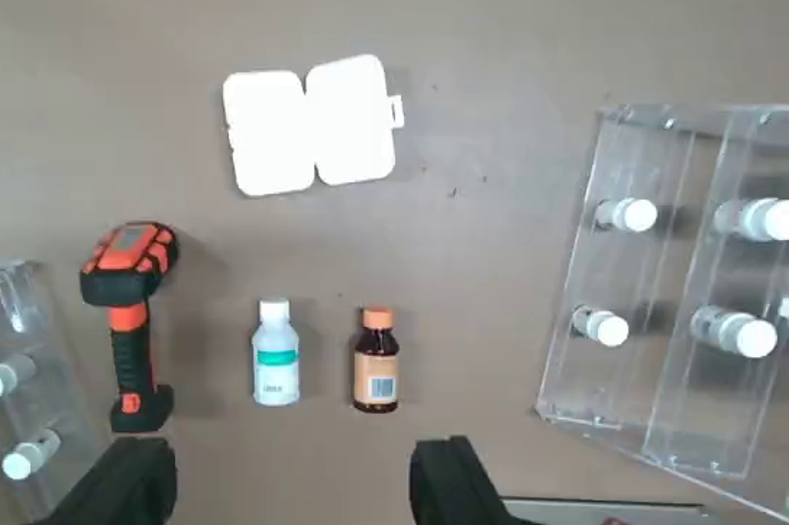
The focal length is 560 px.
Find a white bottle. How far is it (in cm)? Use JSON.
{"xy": [275, 342], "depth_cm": 53.4}
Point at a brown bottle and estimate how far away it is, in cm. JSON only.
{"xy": [375, 349], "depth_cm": 53.6}
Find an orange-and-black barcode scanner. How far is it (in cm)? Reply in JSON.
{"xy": [131, 261], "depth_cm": 48.0}
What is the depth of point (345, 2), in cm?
52.5
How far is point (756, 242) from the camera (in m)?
0.544
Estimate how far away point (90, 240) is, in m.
0.563
